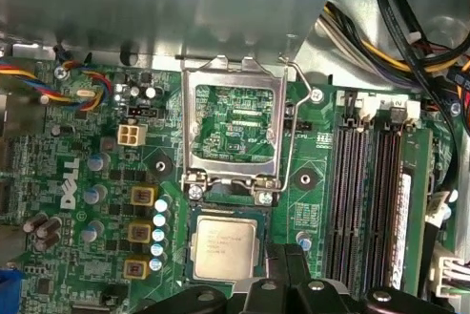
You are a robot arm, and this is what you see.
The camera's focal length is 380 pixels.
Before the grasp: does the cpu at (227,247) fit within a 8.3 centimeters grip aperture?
Yes.
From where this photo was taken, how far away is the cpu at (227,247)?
19.0 centimeters.
